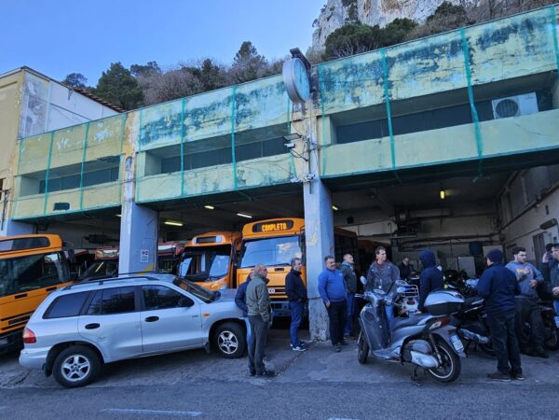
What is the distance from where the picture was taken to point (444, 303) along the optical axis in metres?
4.86

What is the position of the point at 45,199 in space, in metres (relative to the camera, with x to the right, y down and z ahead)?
(-8.57, -0.39, 13.56)

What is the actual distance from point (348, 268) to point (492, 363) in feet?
10.6

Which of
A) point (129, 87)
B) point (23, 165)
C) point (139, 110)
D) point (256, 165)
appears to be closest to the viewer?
point (256, 165)

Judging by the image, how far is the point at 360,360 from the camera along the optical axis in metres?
6.14

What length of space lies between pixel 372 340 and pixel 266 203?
34.6ft

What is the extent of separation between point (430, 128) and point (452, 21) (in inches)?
804

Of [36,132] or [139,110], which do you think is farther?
[36,132]

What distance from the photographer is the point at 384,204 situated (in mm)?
16709

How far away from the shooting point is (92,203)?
41.2ft

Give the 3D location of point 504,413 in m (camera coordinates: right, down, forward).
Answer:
(2.57, 2.31, 3.93)

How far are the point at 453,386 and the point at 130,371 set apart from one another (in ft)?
18.9

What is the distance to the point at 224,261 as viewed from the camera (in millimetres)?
10988

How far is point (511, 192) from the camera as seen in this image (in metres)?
13.9

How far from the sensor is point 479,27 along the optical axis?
817 cm

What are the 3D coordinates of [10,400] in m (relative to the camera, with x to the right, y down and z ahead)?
(-4.40, 3.13, 6.10)

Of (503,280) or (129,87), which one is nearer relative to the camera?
(503,280)

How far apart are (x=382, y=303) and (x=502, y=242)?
47.6 ft

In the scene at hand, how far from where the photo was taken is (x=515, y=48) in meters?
7.80

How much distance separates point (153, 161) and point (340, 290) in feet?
27.4

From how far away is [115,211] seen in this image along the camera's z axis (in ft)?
42.2

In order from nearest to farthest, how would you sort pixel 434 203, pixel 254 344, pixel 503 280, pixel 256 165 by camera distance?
pixel 503 280 < pixel 254 344 < pixel 256 165 < pixel 434 203

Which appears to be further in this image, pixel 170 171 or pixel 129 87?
pixel 129 87
